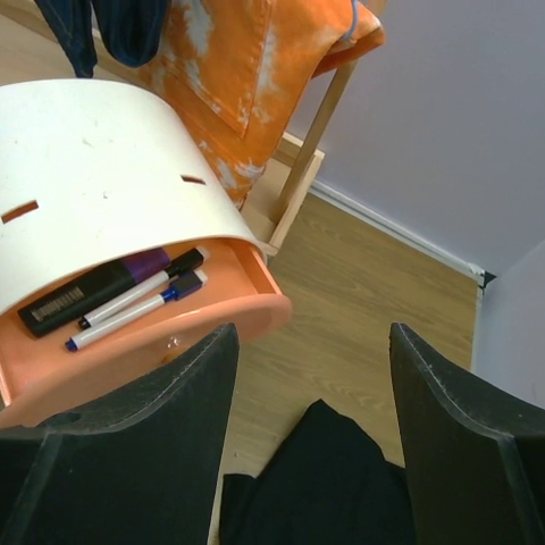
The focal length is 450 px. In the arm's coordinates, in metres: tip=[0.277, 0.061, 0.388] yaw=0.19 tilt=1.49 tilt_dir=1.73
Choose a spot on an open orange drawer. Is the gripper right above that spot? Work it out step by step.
Open orange drawer: at (253, 310)
Going straight down, the gripper lands at: (178, 501)
Offset right in the image ≈ 0.007 m
Offset up in the image ≈ 0.087 m
Image right, in the arm's axes = (cos(yaw), sin(yaw)) = (cos(0.19), sin(0.19)) = (0.982, 0.189)
Image up, in the arm's axes = (-sin(yaw), cos(yaw)) = (-0.189, 0.982)
Move = offset right · image right + offset up · image up = 0.007 · (0.982, 0.189) + 0.087 · (-0.189, 0.982) = (-0.010, 0.087) m
New position = tip + move = (0.277, 0.061) + (-0.010, 0.087) = (0.267, 0.148) m
Distance to move = √((-0.010)² + 0.087²) = 0.088 m
Lined up (within 0.02 m)? 0.088 ≥ 0.02, so no
